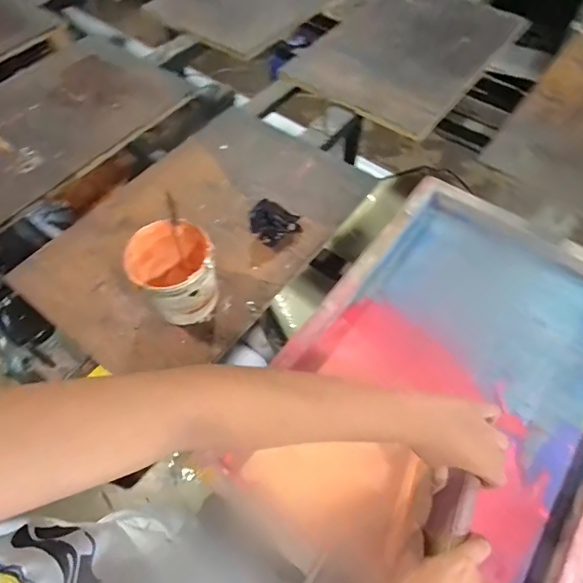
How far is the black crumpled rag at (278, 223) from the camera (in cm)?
77.3
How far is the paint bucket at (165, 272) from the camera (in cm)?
67.4
